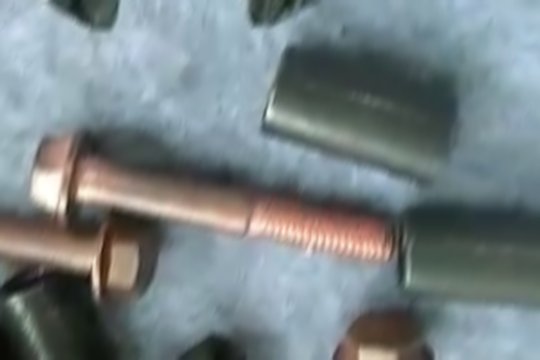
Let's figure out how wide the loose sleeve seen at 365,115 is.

About 21 millimetres across.

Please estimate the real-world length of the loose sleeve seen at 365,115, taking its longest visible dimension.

It's 33 millimetres long.

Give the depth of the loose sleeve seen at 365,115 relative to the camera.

That's 145 millimetres.

